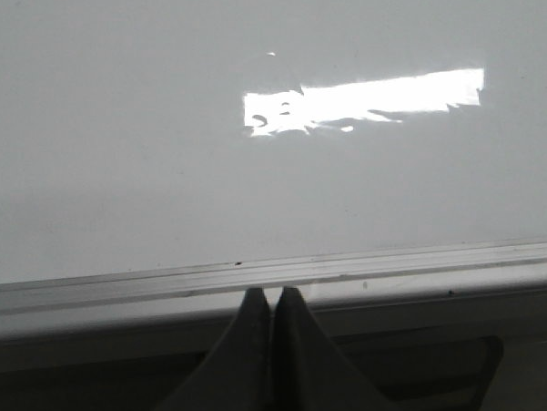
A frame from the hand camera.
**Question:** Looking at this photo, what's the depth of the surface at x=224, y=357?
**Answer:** about 0.080 m

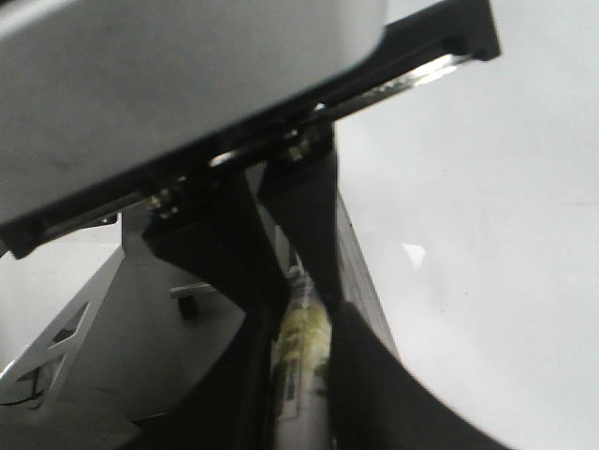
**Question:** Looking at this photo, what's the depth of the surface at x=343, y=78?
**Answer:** about 0.122 m

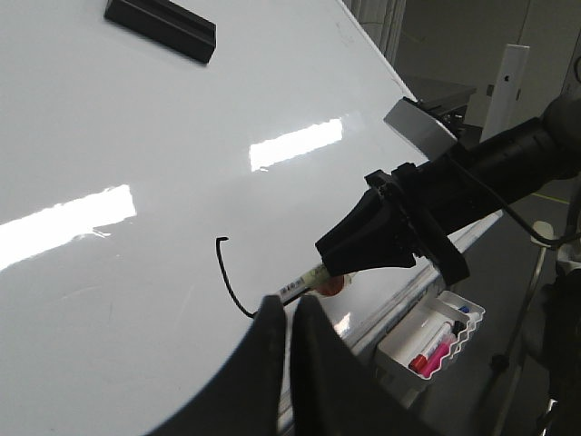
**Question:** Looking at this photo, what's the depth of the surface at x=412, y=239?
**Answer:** about 0.349 m

